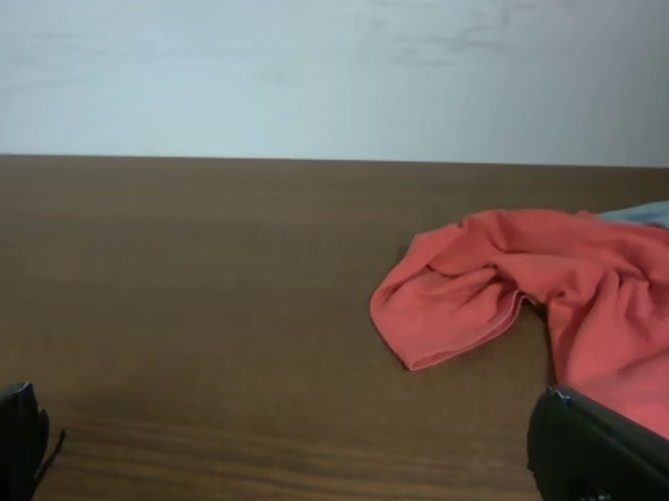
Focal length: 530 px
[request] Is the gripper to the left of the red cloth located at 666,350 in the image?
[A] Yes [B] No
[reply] [A] Yes
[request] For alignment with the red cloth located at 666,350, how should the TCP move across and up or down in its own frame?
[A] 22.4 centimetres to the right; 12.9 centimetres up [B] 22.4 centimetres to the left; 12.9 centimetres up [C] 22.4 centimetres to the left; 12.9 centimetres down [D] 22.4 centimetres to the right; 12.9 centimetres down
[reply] [D] 22.4 centimetres to the right; 12.9 centimetres down
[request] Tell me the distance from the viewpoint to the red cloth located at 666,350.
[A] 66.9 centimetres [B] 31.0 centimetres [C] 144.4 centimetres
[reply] [B] 31.0 centimetres
